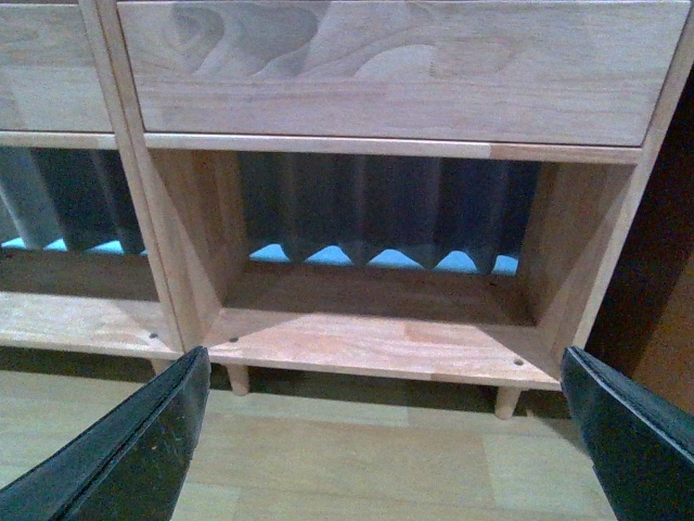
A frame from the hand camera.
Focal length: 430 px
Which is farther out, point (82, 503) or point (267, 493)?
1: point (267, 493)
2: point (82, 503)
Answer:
1
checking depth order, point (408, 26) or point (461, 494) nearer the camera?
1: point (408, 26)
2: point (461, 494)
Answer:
1
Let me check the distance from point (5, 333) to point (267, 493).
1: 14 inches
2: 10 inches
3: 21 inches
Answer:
3
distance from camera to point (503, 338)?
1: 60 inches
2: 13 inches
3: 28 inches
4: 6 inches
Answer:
3
